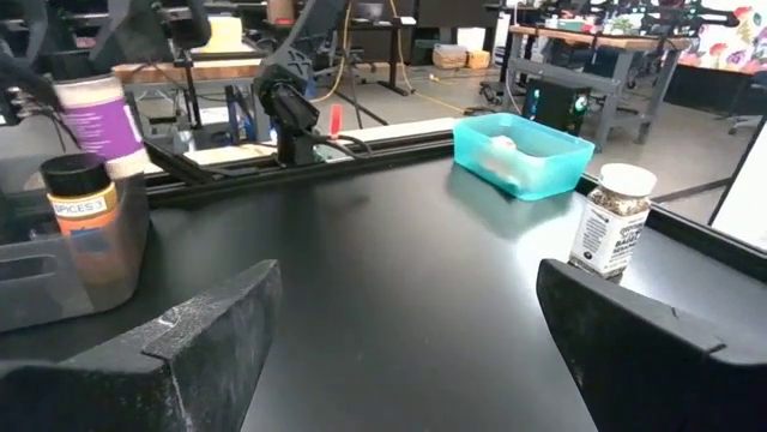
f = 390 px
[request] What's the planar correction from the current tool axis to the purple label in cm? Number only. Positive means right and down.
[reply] -25.5, -0.8
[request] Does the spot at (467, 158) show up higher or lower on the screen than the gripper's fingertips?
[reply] higher
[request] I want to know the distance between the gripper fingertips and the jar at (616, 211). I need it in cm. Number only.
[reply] 32.0
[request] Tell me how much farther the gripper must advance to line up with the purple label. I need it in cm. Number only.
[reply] 24.6
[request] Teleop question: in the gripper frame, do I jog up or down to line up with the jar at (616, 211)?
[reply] down
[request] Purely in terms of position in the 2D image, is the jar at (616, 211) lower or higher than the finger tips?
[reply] higher
